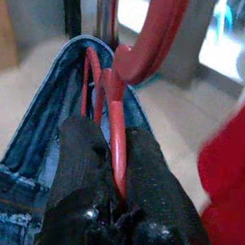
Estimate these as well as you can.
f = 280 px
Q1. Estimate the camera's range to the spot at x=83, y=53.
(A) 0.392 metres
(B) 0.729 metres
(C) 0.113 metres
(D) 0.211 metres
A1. D

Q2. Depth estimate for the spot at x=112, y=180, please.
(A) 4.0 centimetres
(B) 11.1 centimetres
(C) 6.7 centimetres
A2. C

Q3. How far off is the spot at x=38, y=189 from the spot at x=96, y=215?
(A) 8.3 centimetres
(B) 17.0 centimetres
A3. B

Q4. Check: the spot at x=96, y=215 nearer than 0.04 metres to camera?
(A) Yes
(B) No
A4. B

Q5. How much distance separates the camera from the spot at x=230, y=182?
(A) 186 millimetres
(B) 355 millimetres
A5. B

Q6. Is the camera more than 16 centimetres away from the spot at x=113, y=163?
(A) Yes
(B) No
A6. B

